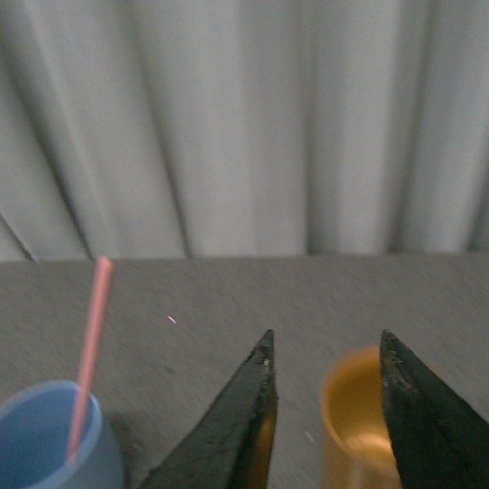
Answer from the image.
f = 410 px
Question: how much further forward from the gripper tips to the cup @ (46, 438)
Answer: 0.109 m

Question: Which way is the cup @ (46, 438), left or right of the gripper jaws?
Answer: left

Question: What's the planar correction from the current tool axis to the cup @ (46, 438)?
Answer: 0.184 m left, then 0.198 m down

